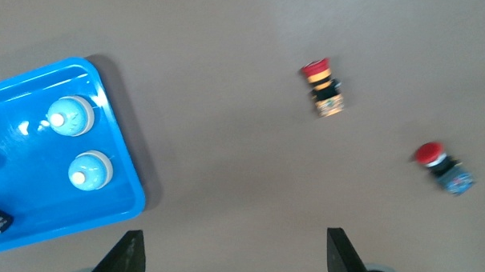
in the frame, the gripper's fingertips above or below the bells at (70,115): below
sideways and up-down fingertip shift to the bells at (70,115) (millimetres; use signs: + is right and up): -263, 35
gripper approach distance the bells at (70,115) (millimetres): 304
